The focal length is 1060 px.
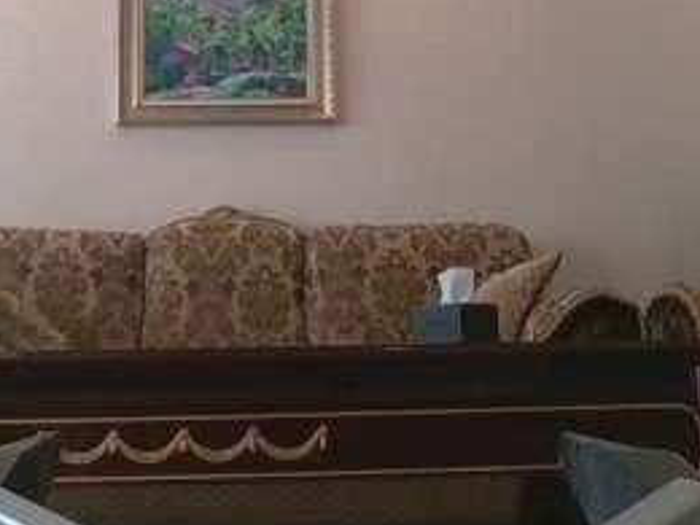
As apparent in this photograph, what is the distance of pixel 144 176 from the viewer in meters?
3.75

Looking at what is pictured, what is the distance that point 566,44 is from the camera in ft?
13.06

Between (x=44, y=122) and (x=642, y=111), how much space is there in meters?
2.20

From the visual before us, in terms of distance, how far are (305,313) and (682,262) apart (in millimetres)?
1409

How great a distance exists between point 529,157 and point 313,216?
82.3cm

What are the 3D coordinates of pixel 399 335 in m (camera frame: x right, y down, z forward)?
(0.152, 0.228, 3.406)

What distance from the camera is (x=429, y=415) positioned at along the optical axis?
1.70m

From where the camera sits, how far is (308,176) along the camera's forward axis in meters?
3.82

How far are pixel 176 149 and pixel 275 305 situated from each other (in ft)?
2.44

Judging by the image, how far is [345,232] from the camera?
11.609 feet

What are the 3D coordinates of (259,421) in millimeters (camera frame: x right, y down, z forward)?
(-144, 248, 1663)

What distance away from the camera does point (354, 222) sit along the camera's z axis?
3817mm

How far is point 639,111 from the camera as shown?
3.98 m

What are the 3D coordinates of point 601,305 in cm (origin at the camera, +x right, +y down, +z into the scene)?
(65.3, 10.9, 283.1)

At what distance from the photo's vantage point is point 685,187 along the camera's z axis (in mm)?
3963

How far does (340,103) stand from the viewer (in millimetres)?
3859

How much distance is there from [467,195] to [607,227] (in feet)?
1.71

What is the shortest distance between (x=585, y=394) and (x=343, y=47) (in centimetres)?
241.7
